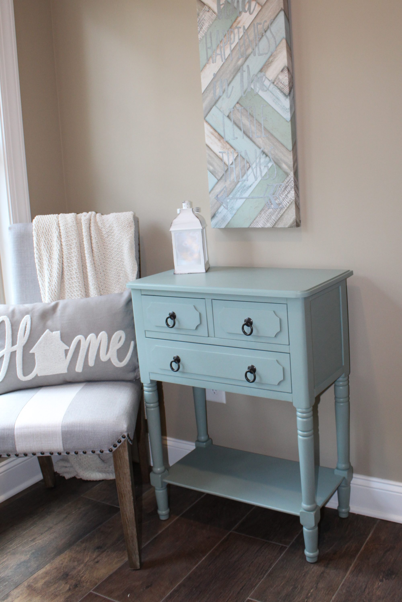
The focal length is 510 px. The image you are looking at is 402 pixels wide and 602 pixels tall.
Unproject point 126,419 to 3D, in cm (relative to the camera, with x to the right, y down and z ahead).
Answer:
(-23, 36, 154)

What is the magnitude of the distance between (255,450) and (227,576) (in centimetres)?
53

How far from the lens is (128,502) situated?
1542 millimetres

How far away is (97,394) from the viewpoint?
5.41 feet

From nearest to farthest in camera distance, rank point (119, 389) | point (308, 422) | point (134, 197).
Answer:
point (308, 422) → point (119, 389) → point (134, 197)

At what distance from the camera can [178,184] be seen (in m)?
1.98

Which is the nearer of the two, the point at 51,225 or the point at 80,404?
the point at 80,404

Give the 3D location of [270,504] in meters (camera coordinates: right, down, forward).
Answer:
(0.21, 0.63, 1.57)

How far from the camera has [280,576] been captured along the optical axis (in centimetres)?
151

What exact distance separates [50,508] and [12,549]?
0.79 feet

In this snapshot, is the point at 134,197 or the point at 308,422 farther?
the point at 134,197

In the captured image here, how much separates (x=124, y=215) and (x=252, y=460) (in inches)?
41.1

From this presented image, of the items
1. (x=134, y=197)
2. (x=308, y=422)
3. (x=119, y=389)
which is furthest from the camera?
(x=134, y=197)

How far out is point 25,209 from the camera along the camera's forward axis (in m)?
2.12

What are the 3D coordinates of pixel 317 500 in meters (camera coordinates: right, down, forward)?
(0.36, 0.62, 1.57)

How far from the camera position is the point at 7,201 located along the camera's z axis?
2.06 m

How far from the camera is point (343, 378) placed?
165 centimetres

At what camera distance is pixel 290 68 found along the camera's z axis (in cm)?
163

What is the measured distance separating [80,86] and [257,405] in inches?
59.8

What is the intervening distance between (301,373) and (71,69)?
1655mm

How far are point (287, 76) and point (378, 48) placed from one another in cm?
28

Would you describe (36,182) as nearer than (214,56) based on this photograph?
No

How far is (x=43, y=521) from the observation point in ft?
6.22
